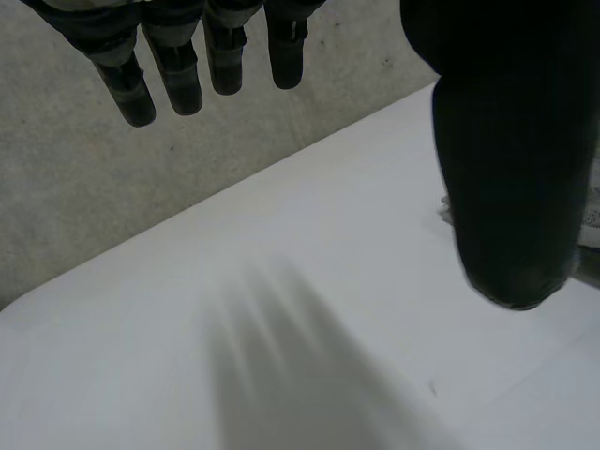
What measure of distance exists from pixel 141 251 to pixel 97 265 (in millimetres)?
86

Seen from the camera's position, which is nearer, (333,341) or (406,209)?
(333,341)

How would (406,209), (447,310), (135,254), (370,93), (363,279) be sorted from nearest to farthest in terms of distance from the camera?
(447,310)
(363,279)
(406,209)
(135,254)
(370,93)

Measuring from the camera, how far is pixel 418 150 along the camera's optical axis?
47.3 centimetres

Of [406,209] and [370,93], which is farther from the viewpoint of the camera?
[370,93]

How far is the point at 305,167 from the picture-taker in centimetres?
58.3

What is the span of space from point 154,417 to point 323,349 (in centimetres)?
12.3

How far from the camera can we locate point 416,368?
20.8cm

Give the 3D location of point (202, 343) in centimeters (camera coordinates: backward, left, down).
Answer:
(-29.4, 7.9, 9.3)

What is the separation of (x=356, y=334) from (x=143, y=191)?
0.479 metres

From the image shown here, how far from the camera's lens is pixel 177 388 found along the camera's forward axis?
0.854 feet

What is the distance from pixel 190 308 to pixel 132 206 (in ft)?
1.077

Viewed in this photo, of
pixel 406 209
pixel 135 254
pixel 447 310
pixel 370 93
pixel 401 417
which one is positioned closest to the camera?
pixel 401 417

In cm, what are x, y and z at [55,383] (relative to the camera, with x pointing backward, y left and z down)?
(-32.7, 22.0, 14.0)

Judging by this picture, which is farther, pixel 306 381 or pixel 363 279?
pixel 363 279

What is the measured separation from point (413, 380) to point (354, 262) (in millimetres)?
125

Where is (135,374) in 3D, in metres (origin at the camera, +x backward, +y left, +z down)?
(-0.292, 0.132, 0.117)

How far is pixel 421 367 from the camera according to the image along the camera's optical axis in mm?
208

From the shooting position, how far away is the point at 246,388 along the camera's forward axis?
0.238 meters

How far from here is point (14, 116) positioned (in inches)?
19.96

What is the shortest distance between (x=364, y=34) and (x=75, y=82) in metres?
0.475

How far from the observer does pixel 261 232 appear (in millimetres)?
430

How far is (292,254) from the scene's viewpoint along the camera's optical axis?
1.189ft
